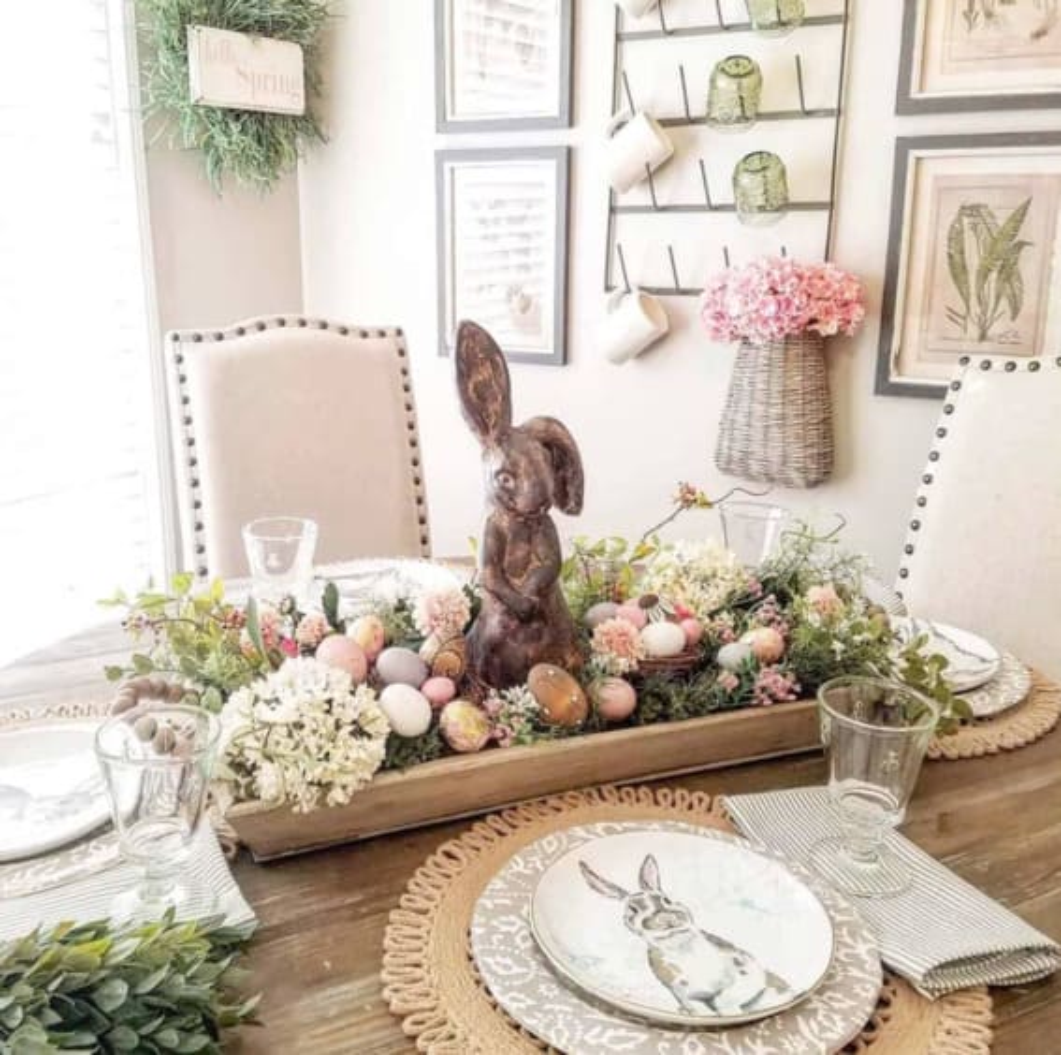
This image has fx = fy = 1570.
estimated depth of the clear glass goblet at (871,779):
1.14 metres.
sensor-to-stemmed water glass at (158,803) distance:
1.04 metres.
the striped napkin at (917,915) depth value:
1.06 metres.
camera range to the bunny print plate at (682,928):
1.04 metres.
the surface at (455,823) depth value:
1.18 metres.
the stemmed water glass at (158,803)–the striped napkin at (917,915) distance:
0.51 metres.
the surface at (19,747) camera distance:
1.26 metres.
